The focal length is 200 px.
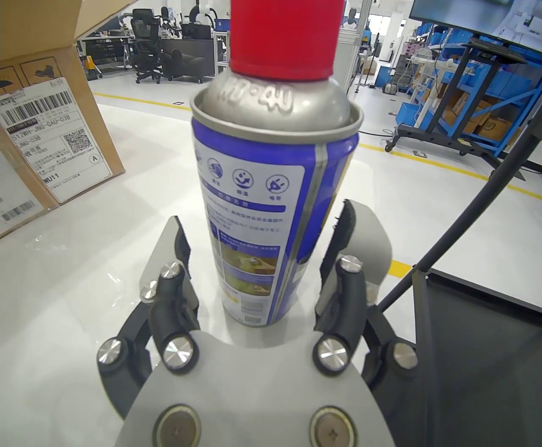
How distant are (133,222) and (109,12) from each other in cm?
24.2

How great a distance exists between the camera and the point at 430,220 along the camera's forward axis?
1297mm

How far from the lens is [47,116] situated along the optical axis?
197 millimetres

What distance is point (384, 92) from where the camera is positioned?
4.864 meters

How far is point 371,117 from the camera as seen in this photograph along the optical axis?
3.180m

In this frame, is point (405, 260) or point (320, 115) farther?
point (405, 260)

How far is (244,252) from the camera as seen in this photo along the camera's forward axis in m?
0.097

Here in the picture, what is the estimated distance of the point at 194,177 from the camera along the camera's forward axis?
0.299 metres

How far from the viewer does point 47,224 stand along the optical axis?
0.723ft

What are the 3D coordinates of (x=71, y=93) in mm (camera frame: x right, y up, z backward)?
(-214, 137, -208)

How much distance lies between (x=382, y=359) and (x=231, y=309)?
0.347 ft

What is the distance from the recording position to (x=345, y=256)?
0.083 m

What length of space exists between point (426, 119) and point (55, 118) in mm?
3892

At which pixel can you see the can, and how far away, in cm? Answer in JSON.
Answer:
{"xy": [271, 169], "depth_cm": 6.6}

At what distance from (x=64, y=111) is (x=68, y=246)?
0.150 m

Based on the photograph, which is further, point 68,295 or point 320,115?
point 68,295

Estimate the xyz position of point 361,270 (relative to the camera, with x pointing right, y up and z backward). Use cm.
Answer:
(3.9, -2.1, -7.9)

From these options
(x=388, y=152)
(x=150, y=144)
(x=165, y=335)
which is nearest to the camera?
(x=165, y=335)
